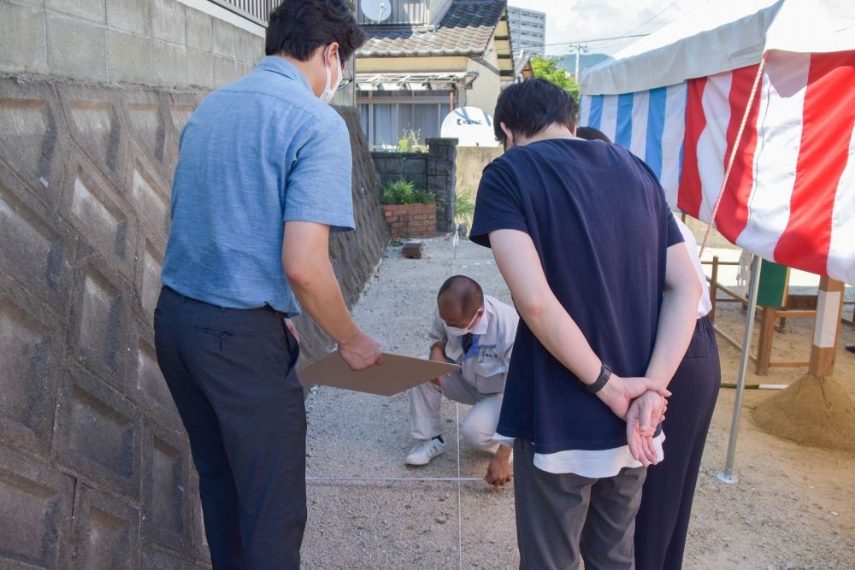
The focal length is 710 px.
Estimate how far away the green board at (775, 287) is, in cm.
530.1
